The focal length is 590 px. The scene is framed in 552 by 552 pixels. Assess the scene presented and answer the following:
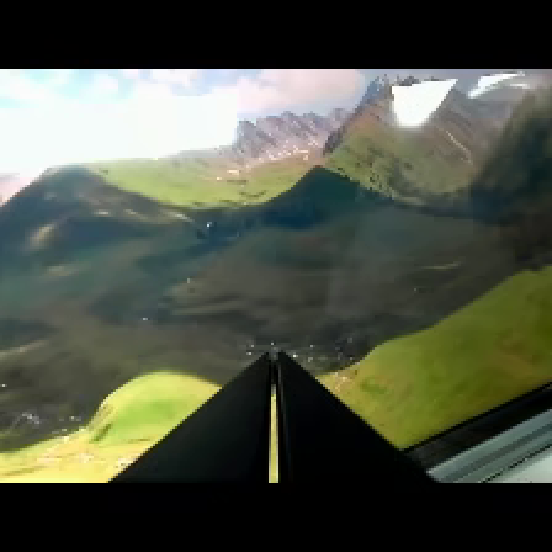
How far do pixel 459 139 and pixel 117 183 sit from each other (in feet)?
1.311

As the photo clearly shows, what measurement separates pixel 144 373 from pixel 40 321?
91 millimetres

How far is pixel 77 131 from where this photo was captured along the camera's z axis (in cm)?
49.7

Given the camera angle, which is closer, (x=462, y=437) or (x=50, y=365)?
(x=50, y=365)

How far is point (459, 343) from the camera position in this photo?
2.107 ft

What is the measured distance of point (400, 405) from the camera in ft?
1.972

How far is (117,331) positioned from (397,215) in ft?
1.056

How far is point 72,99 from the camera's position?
0.500 metres

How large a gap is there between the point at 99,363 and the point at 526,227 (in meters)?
0.516

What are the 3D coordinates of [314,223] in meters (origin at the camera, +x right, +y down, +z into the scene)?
(0.055, -0.061, 0.583)

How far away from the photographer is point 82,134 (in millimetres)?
498

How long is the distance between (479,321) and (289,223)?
9.96 inches

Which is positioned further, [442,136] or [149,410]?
[442,136]

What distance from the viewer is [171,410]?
49.2 centimetres

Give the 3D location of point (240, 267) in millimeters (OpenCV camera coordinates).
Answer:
(-16, -16, 540)

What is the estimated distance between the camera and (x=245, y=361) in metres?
0.528

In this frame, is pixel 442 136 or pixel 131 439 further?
pixel 442 136

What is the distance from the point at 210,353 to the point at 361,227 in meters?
0.210

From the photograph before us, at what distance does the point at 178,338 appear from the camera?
19.78 inches

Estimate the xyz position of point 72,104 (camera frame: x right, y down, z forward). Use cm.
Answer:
(-15.6, -15.2, 49.9)

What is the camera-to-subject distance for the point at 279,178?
57.5cm
